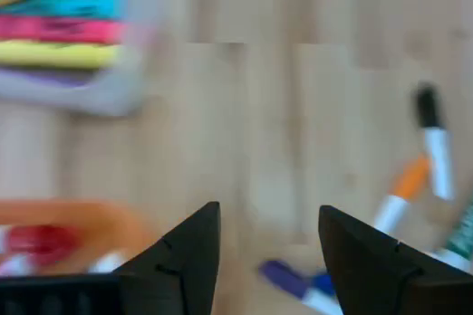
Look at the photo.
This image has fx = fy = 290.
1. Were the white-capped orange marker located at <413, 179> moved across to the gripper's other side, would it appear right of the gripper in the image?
no
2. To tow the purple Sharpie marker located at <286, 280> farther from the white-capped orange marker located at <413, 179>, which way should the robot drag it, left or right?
left
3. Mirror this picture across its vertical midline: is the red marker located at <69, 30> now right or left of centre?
right
